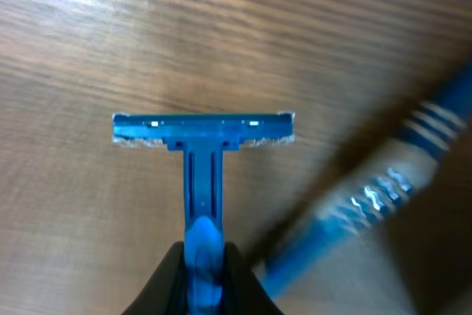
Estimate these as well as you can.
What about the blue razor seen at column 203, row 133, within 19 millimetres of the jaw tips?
no

